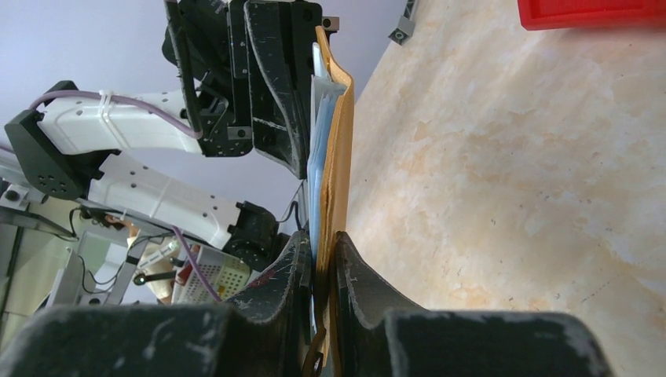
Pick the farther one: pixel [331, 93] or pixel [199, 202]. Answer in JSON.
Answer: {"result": "pixel [199, 202]"}
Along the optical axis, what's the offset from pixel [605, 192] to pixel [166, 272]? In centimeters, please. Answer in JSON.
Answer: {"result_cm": 76.0}
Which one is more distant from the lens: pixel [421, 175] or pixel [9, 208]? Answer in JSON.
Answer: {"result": "pixel [9, 208]"}
